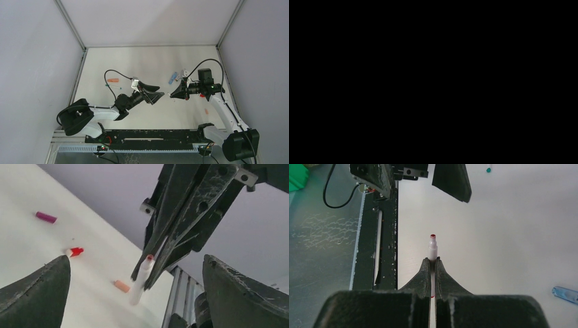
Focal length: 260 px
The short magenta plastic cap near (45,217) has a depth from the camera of 52.1cm.
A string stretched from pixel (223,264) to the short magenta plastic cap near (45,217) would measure 46.7cm.
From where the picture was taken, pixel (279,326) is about 7.0cm away.
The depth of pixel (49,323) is 11.5cm.
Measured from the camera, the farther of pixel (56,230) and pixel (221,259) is pixel (221,259).
